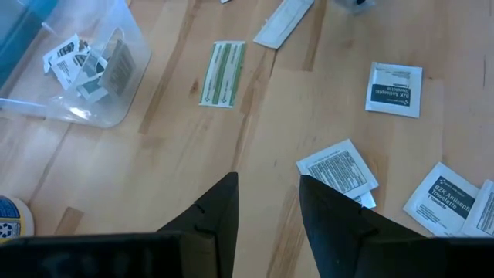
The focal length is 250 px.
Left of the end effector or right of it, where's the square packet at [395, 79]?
right
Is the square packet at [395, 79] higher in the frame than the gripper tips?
yes
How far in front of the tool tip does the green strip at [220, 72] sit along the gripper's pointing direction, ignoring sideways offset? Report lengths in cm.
approx. 20.5 cm
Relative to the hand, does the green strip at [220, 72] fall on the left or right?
left
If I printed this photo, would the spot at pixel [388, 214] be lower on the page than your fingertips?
yes
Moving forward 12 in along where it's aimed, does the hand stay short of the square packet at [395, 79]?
no
